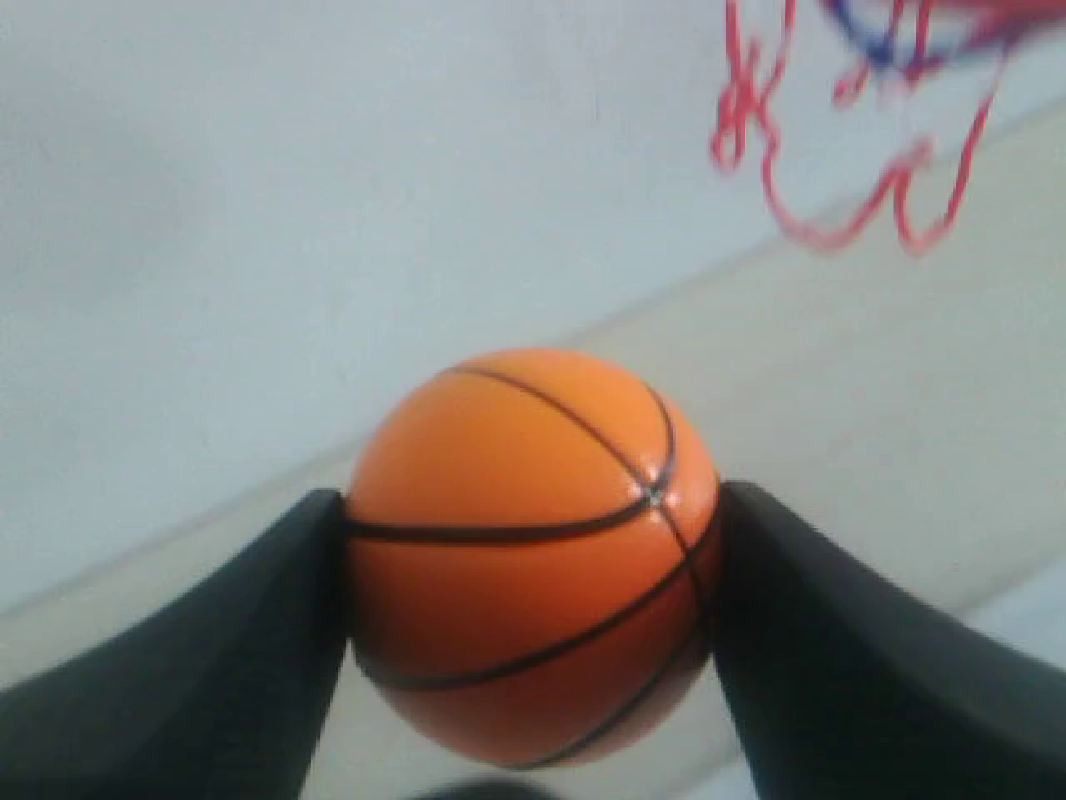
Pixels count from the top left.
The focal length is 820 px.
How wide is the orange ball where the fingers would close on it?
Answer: roughly 47 millimeters
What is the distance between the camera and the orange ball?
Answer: roughly 93 millimeters
